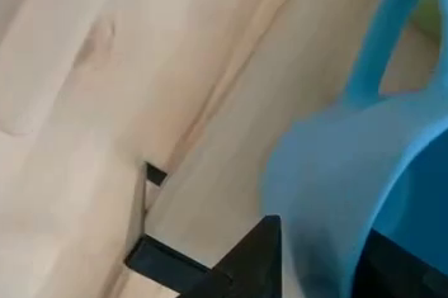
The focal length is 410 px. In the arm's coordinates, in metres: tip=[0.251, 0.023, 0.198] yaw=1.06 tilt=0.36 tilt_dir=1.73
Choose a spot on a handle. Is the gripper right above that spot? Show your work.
Handle: pixel (429, 18)
Spot straight below the gripper: (254, 183)
Offset right in the picture: about 0.074 m
Offset up in the picture: about 0.069 m
Picture right, in the arm's axes = (cos(yaw), sin(yaw)) = (cos(1.06), sin(1.06)) = (0.489, 0.872)
Picture up, in the arm's axes = (-sin(yaw), cos(yaw)) = (-0.872, 0.489)
Move = offset right * picture right + offset up * picture up = 0.074 * (0.489, 0.872) + 0.069 * (-0.872, 0.489) = (-0.024, 0.098) m
New position = tip + move = (0.251, 0.023) + (-0.024, 0.098) = (0.227, 0.121) m
Length of the move = sqrt((-0.024)^2 + 0.098^2) = 0.101 m
Lined up (within 0.02 m)? 0.101 >= 0.02, so no
